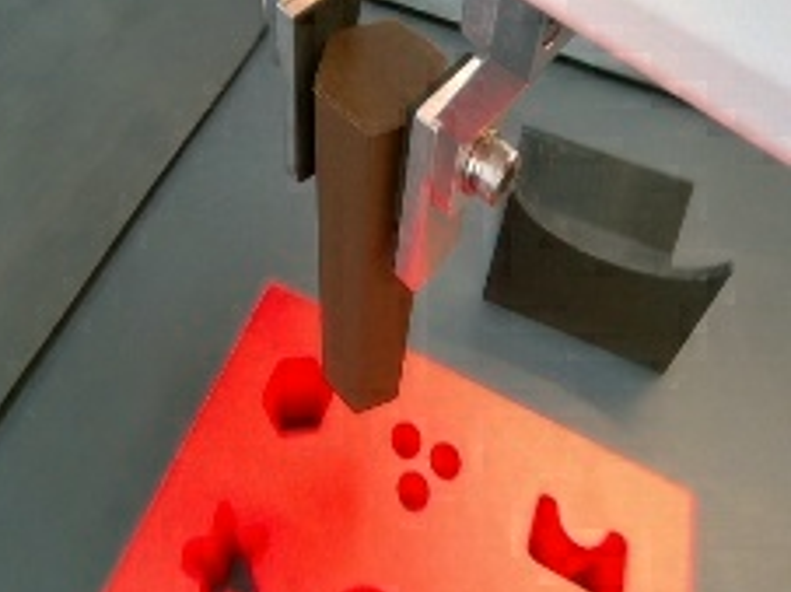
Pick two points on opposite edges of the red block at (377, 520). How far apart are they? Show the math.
Actual size: about 25.2 cm
Endpoints: (145, 520), (691, 520)
Size in pixels = 691 - 145 = 546 px
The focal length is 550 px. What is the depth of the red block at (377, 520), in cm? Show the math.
Depth = focal length * actual size / size in pixels = 550 * 25.2 / 546 = 25.4 cm
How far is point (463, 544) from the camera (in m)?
0.246
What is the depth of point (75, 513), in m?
0.302
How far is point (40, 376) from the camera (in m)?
0.343
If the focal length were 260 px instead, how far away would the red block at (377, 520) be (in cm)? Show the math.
Depth = focal length * actual size / size in pixels = 260 * 25.2 / 546 = 12.0 cm
